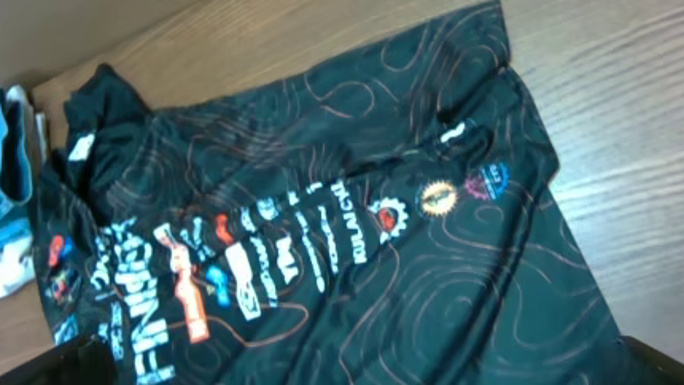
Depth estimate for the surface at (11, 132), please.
67.7 cm.
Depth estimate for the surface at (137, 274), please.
63.2 cm.
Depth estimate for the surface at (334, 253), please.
54.2 cm.
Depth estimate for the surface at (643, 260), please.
43.4 cm.
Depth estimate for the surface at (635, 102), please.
45.3 cm.
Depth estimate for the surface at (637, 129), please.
45.0 cm.
